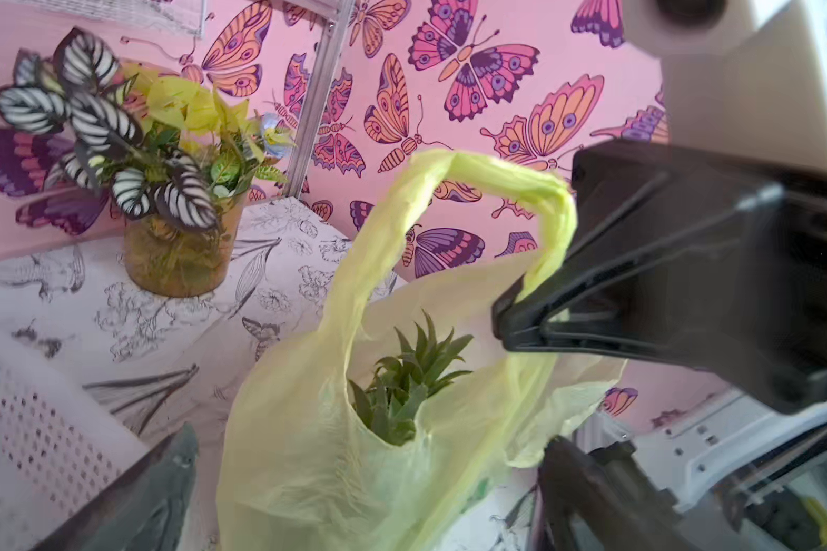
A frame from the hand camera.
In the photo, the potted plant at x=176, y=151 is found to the left of the gripper.
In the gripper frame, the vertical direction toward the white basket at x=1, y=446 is down.
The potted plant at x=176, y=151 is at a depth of 36.4 centimetres.
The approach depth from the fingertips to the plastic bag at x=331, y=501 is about 3.7 centimetres.
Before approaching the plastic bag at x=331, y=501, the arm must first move 1.8 centimetres to the left and 8.3 centimetres down.
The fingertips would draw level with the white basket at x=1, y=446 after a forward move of 13.7 centimetres.
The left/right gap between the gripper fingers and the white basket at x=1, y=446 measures 31.1 centimetres to the left.
